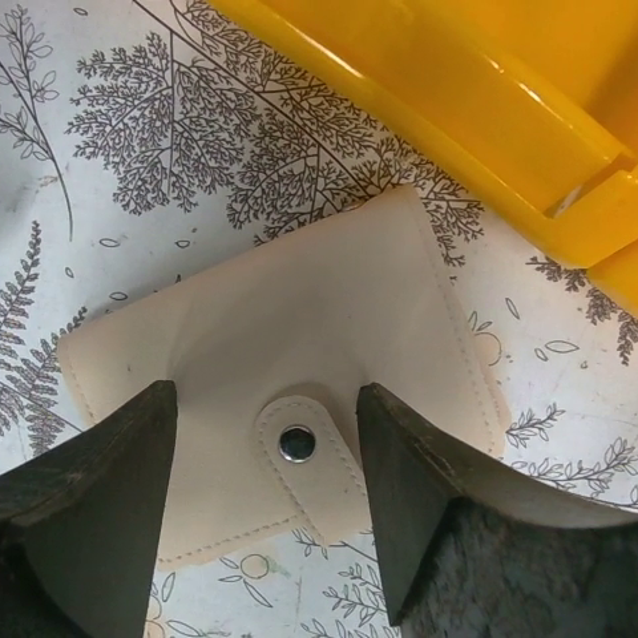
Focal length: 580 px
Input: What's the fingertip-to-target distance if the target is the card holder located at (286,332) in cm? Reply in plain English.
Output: Around 1.7 cm to the card holder located at (286,332).
